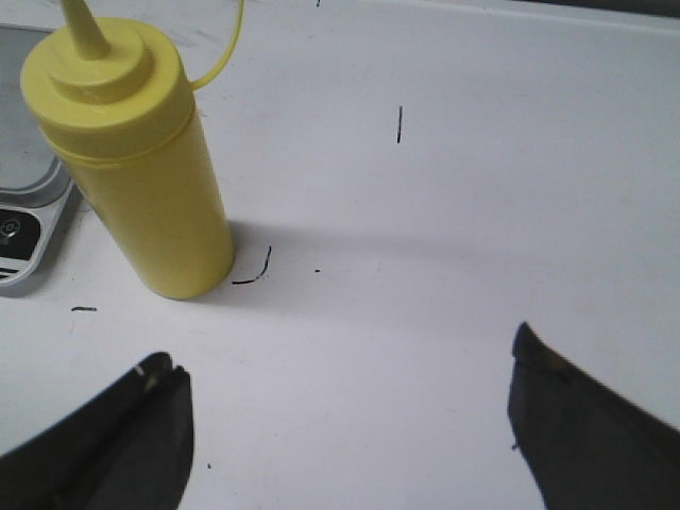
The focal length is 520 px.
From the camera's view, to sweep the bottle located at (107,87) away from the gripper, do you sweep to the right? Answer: no
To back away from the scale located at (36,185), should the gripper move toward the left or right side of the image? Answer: right
